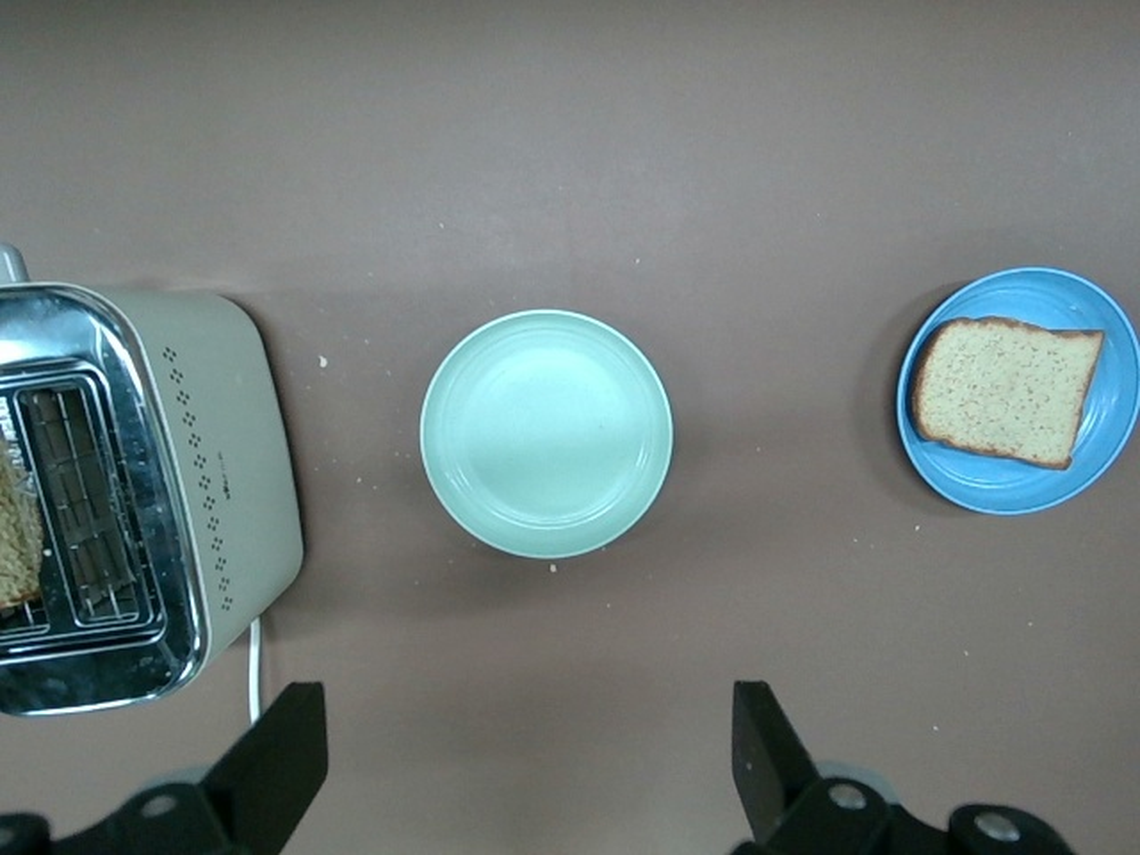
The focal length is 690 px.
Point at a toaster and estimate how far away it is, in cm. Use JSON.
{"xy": [139, 414], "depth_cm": 37.9}
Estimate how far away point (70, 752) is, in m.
0.606
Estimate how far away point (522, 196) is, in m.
0.533
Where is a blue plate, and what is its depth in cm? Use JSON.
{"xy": [1046, 298], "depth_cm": 54.3}
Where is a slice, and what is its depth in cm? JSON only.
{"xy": [1000, 390], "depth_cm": 54.2}
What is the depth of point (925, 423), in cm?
54.7
